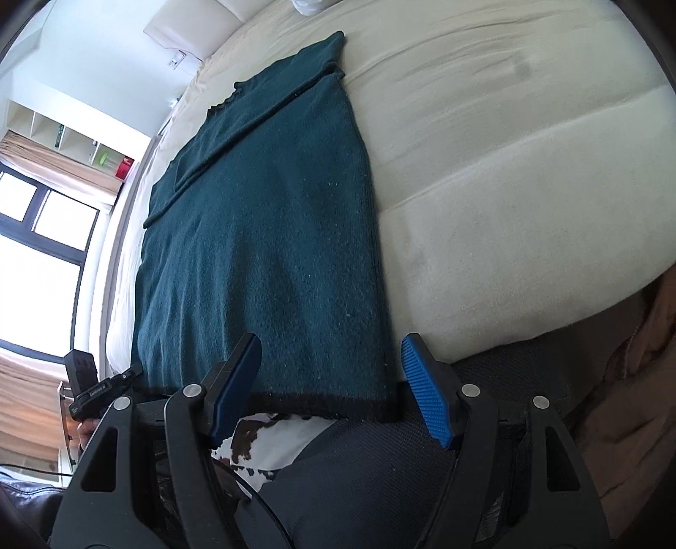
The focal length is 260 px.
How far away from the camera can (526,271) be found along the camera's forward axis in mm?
114

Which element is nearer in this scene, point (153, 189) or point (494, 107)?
point (494, 107)

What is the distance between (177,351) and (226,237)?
0.562 ft

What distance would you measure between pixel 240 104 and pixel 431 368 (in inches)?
19.13

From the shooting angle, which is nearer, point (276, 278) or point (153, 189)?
point (276, 278)

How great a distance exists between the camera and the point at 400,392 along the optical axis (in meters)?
0.138

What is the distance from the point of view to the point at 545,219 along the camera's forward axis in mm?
112

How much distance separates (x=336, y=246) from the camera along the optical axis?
0.615ft

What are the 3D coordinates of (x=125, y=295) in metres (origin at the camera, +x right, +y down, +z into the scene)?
(-0.533, 0.059, 0.525)

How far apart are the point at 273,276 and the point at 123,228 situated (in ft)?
5.614

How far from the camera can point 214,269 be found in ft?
0.916

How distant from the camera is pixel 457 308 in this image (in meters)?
0.133

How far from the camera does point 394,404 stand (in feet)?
0.441

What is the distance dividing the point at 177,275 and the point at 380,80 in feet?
1.207

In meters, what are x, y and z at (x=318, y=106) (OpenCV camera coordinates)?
(-0.014, -0.187, 0.251)

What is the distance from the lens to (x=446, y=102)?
16.8 centimetres

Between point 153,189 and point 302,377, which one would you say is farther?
point 153,189

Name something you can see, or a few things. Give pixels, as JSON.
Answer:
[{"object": "black hem band", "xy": [321, 403]}]
